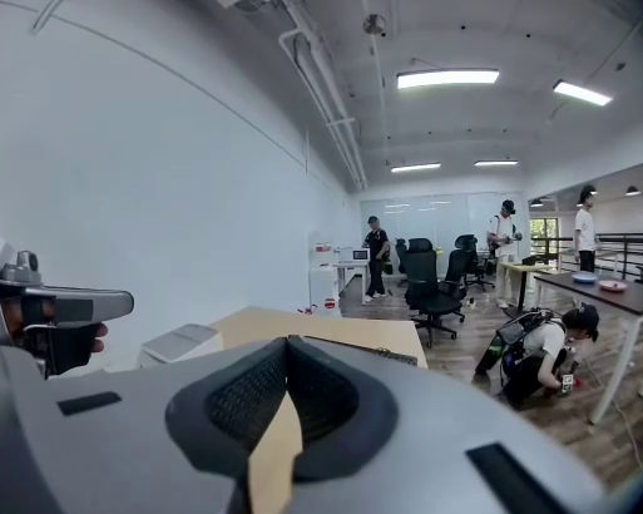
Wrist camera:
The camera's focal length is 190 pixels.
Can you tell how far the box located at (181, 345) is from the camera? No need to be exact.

~51 cm.

